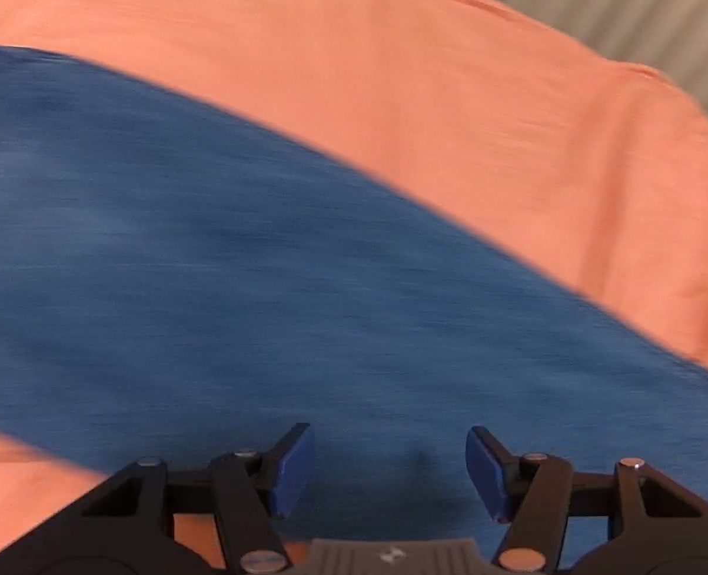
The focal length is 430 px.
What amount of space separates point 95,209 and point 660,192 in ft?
1.692

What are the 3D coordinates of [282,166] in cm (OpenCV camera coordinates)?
(-4.8, -8.0, 28.2)

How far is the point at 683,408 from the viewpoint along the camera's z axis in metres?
0.264

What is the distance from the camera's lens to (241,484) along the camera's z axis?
79 mm

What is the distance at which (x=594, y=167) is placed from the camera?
39.9 cm

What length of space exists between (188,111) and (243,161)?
0.069 meters

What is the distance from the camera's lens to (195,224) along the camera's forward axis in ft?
0.802

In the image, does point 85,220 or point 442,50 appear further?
point 442,50

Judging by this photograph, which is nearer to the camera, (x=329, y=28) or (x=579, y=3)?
(x=329, y=28)

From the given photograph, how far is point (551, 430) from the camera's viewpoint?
0.232 m

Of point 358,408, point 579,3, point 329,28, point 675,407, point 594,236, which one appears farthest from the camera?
point 579,3

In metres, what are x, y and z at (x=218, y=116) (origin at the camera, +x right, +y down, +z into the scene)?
(-0.101, -0.126, 0.295)

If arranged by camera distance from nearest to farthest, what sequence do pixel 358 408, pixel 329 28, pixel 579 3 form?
1. pixel 358 408
2. pixel 329 28
3. pixel 579 3

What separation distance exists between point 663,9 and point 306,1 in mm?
1086

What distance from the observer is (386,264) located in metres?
0.264

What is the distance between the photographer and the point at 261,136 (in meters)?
0.294

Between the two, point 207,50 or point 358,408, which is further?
point 207,50

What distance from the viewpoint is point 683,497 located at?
6.0 cm

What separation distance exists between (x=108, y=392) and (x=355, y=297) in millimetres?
142

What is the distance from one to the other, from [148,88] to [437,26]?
379 mm

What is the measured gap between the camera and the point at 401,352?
235mm

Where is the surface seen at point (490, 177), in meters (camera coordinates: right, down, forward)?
(0.110, -0.092, 0.342)

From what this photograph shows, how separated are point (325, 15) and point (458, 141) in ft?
0.809
